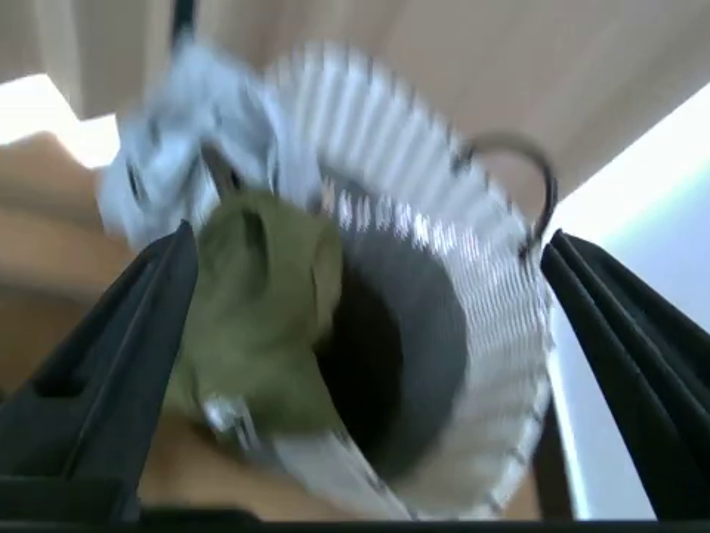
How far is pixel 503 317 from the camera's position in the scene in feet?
1.780

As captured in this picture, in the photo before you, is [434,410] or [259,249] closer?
[259,249]

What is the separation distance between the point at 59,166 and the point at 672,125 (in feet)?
3.412

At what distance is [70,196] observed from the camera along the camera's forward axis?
33.02 inches

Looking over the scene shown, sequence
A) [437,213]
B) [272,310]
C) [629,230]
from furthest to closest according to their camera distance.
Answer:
[629,230], [437,213], [272,310]

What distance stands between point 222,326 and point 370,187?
0.379 m

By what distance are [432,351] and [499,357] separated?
12.2 cm

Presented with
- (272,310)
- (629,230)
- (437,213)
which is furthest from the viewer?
(629,230)

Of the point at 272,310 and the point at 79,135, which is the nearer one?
the point at 272,310

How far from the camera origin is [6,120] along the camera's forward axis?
2.788ft

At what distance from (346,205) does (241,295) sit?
0.389 meters

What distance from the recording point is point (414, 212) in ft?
2.054

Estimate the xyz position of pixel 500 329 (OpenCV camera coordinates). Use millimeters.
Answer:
(162, 70, 545)

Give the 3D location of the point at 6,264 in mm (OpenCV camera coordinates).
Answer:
(-555, -4, 743)

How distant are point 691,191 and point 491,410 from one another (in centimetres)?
53.3

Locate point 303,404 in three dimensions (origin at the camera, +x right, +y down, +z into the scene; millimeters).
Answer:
(-36, 95, 333)

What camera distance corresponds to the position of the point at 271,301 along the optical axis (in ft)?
1.062

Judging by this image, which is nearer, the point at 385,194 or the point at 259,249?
the point at 259,249

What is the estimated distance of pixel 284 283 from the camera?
32.6 centimetres

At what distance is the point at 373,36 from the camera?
26.51 inches

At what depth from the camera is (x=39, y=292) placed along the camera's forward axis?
0.741 meters

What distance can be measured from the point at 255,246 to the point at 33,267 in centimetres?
62.3

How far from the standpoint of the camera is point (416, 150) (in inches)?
23.21
